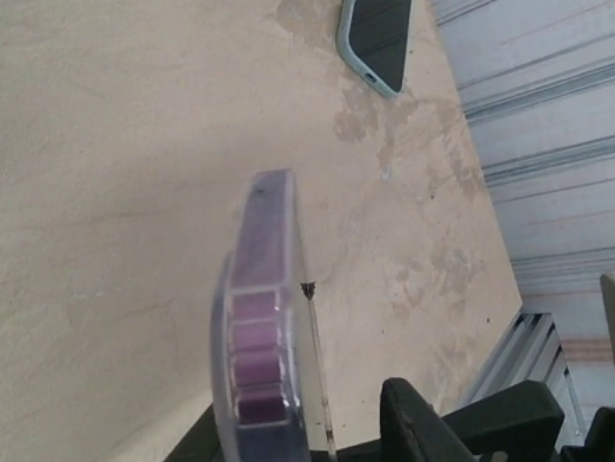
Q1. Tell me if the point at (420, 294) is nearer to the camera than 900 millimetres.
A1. yep

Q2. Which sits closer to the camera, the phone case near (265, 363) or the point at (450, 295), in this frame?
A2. the phone case near (265, 363)

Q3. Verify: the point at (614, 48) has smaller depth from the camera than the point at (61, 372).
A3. nope

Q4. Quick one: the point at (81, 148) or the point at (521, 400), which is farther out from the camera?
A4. the point at (81, 148)

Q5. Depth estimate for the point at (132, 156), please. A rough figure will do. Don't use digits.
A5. two hundred fifty-four millimetres

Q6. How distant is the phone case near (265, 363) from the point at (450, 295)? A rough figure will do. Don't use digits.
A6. four hundred seventeen millimetres

